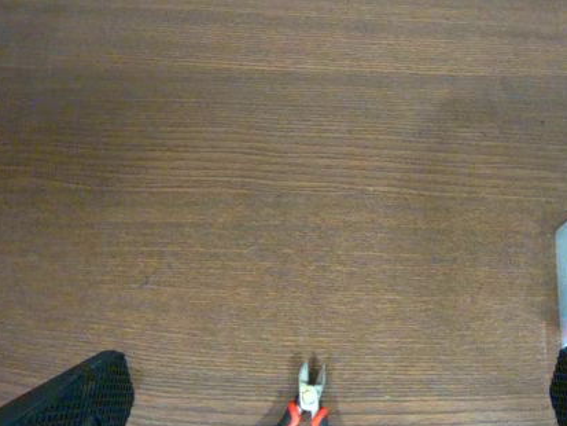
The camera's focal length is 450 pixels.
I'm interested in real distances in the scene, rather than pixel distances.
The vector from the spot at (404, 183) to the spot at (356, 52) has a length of twelve centimetres.
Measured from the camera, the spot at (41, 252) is thirty-five centimetres away.
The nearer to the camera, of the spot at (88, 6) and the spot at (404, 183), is the spot at (404, 183).
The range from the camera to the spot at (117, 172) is thirty-six centimetres.
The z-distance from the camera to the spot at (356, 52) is thirty-six centimetres.
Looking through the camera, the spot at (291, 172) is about thirty-four centimetres away.
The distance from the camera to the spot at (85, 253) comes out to thirty-four centimetres.
